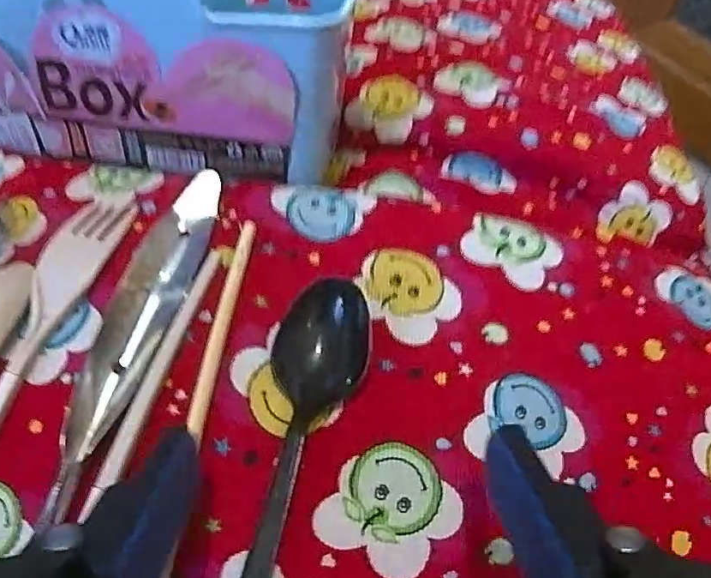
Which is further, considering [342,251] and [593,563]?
[342,251]

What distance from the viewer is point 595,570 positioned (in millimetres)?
68

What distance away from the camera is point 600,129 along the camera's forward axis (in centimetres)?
25.3

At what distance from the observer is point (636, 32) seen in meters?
1.168

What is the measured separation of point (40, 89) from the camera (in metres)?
0.179

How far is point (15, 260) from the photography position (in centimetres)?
17.0

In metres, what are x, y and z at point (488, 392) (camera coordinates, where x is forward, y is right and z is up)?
(0.160, 0.042, -0.032)

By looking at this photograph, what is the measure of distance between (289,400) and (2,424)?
0.310 ft

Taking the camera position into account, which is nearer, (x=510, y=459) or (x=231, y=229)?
(x=510, y=459)

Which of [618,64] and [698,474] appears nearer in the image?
[698,474]

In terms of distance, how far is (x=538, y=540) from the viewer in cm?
8.4

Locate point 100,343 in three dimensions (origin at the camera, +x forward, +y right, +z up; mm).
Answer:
(152, -81, -17)

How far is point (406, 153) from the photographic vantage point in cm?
24.8

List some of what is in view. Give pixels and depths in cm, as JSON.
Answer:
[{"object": "black spoon", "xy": [317, 356], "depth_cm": 15.0}]

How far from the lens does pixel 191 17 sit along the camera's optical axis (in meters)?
0.153

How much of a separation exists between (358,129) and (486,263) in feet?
0.328

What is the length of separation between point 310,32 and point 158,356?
0.378 feet

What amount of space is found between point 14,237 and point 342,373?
5.55 inches
